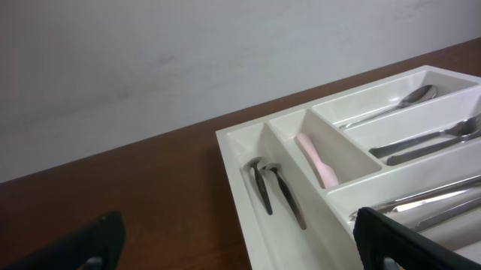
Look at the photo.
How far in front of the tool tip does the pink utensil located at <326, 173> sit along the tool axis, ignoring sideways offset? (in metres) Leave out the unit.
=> 0.221
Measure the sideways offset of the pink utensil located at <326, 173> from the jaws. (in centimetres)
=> 12.3 right
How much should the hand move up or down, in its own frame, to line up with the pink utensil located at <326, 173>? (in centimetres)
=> 13.1 down
